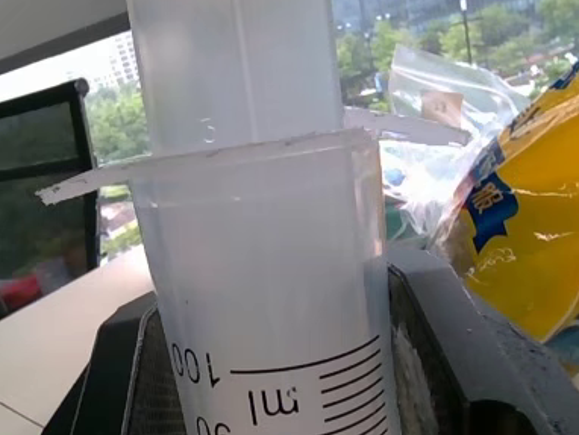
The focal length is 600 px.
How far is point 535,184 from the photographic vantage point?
0.964 feet

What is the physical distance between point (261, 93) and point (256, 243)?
0.064 feet

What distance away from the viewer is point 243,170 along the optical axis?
0.250 feet

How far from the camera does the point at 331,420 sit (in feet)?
0.27

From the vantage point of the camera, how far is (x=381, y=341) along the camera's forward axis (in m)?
0.09

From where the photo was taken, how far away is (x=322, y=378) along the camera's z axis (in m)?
0.08

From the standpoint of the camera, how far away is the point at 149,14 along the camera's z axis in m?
0.08

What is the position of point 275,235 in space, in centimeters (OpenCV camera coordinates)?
(-0.2, 0.2, 7.8)

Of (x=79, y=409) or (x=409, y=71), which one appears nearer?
(x=79, y=409)

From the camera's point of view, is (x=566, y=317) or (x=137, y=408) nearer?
(x=137, y=408)

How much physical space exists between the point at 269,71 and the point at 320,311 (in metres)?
0.03

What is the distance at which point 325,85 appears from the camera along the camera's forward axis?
8.2 centimetres

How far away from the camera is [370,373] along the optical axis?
86 mm

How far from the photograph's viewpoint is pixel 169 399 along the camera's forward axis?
8.5cm

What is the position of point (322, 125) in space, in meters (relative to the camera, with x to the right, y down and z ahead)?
(0.004, -0.012, 0.081)

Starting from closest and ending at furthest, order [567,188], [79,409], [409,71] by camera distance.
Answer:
1. [79,409]
2. [567,188]
3. [409,71]

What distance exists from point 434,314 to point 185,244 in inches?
1.32

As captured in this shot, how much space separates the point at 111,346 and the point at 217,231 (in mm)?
22

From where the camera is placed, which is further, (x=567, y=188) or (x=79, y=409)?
(x=567, y=188)

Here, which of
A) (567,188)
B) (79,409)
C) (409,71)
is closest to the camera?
(79,409)

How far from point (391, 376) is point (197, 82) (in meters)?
0.05

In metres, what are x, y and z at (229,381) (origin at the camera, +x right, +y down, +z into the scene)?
(-0.008, 0.023, 0.081)
